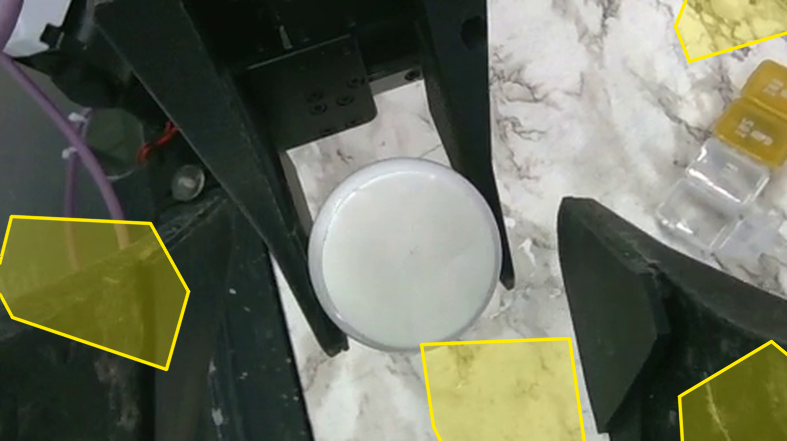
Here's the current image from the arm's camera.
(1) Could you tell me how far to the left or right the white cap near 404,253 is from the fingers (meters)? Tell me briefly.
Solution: Looks like 0.002 metres right.
